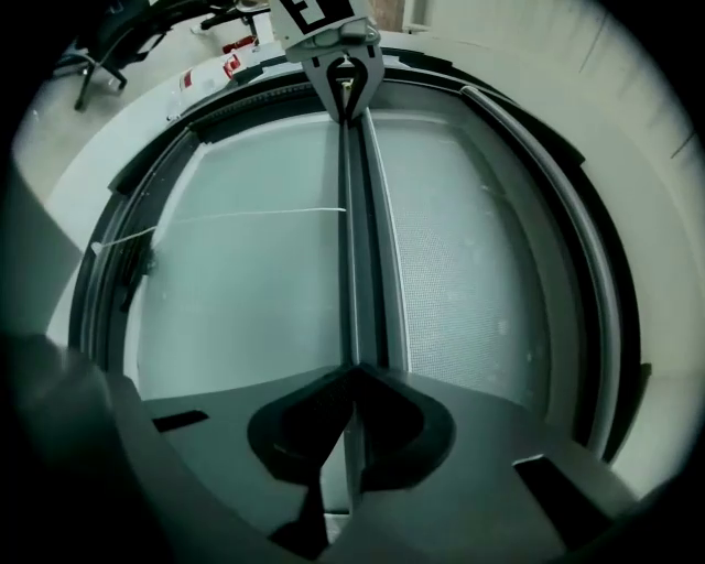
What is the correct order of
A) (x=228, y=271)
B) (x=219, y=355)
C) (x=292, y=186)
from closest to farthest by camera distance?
(x=219, y=355), (x=228, y=271), (x=292, y=186)

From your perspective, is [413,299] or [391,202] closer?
[413,299]

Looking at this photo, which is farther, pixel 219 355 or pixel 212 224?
pixel 212 224

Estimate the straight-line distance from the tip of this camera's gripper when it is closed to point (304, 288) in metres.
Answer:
0.101

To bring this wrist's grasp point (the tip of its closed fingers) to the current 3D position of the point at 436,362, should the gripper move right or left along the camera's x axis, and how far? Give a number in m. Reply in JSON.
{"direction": "right", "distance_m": 0.092}

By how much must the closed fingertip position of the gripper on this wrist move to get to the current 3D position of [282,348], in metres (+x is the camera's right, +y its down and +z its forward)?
(-0.070, 0.015, 0.054)

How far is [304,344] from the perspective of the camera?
0.530 feet

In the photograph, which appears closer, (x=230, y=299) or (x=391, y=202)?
(x=230, y=299)

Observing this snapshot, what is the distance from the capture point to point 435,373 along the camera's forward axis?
15.2 centimetres

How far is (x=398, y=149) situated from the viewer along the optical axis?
0.840 ft

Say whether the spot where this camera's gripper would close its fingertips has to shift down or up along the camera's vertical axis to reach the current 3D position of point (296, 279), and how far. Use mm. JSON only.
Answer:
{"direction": "up", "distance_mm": 59}

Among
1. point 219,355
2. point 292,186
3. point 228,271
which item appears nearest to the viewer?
point 219,355

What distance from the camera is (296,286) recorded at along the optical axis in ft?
0.590

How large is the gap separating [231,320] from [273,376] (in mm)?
84

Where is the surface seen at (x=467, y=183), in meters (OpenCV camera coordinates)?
(0.195, -0.177, 0.233)

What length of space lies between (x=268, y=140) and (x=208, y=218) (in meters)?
0.233

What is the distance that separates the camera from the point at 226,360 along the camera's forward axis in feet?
0.510

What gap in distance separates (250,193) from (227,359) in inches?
9.91

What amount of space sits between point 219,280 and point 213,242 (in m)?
0.070

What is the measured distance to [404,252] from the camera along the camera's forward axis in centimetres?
19.2

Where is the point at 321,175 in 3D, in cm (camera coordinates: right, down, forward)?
(-5.5, -17.2, 23.3)

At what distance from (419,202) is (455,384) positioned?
0.237 meters

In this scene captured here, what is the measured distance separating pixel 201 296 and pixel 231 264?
6.4 centimetres

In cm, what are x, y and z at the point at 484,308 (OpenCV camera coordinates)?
(15.5, 3.0, 17.1)

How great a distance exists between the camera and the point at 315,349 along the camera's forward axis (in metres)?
0.160

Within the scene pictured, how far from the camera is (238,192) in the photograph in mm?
233

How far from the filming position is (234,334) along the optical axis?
0.541ft
